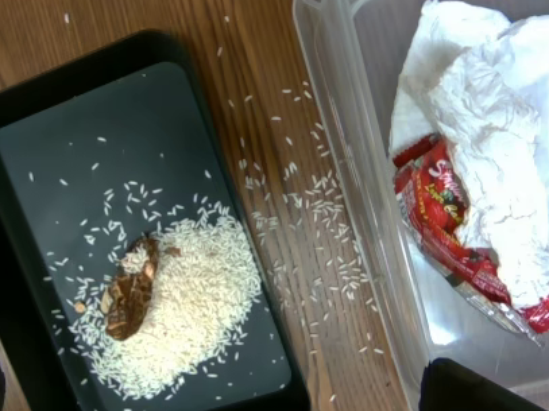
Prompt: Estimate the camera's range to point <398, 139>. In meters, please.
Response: 0.282m.

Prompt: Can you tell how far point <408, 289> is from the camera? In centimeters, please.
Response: 30.9cm.

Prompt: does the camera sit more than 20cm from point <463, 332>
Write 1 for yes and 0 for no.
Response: 1

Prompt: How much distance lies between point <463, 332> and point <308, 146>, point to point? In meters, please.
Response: 0.168m.

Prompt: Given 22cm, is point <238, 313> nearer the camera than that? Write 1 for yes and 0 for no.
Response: 0

